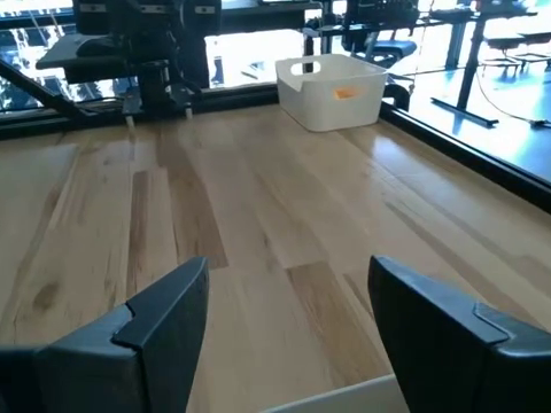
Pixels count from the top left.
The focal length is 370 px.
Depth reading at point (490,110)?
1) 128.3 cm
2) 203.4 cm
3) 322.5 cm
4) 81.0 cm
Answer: 3
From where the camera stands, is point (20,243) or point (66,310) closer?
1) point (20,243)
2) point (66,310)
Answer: 2
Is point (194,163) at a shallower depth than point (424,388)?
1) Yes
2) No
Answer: 2
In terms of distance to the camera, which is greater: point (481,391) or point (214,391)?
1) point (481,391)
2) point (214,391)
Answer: 2
